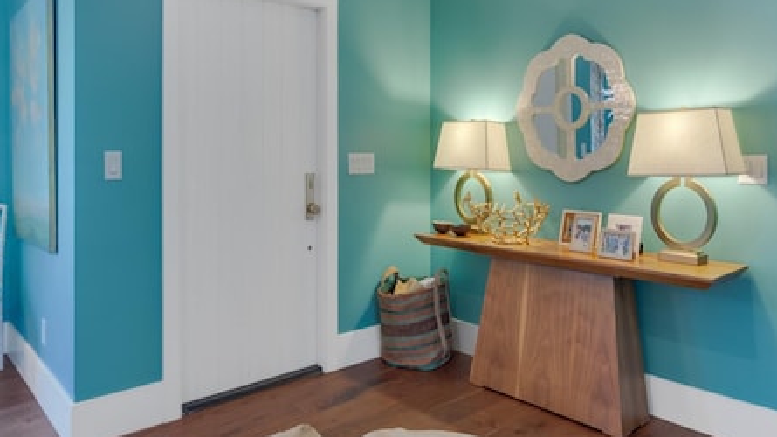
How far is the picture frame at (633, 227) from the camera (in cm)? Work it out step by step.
Edges: (635, 215), (635, 254)
True size ≈ 18.2 cm
Apparent size = 254 − 215 = 39 px
Focal length ≈ 570 px
Depth = focal length × true size ÷ apparent size = 570 × 18.2 ÷ 39 = 266.0 cm
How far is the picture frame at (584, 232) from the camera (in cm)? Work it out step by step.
Edges: (585, 211), (585, 253)
True size ≈ 20.5 cm
Apparent size = 253 − 211 = 42 px
Depth = focal length × true size ÷ apparent size = 570 × 20.5 ÷ 42 = 278.2 cm
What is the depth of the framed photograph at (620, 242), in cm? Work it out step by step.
Edges: (598, 246), (638, 246)
True size ≈ 18.4 cm
Apparent size = 638 − 598 = 40 px
Depth = focal length × true size ÷ apparent size = 570 × 18.4 ÷ 40 = 262.2 cm
